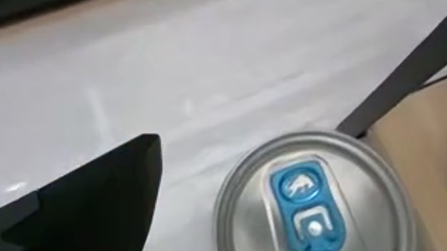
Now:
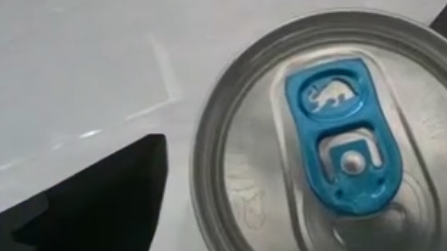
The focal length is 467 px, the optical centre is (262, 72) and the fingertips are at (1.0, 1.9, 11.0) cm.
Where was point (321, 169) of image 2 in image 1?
[295, 233]
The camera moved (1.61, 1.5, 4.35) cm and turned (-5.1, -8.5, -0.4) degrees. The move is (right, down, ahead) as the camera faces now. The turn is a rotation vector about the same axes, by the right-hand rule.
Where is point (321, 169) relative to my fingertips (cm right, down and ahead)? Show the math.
Match in image 1: (295, 233)
Lens distortion: small
Corrected for the turn = (295, 233) rotated by (5.1, 8.5, 0.4) degrees = (363, 191)
Disparity in x = 363 - 321 = 42 px
Pixels from centre = 363 - 262 = 101 px
Depth = (focal length * move right - pixels from centre * move ahead) / disparity = (467 * 1.61 - 101 * 4.35) / 42 = (751.87 - 439.35) / 42 = 312.52 / 42 = 7.4 cm
Right of the camera = (x - centre x) * depth / focal length = (321 - 262) * 7.4 / 467 = 0.9 cm
Down from the camera = (y - centre y) * depth / focal length = (169 - 72) * 7.4 / 467 = 1.5 cm
From the fingertips = (right, down, depth) - fingertips = (0.9, 1.5, 7.4) - (1.0, 1.9, 11.0) = (-0.1, -0.4, -3.6) cm
Would the fingertips close on that exact spot? maybe
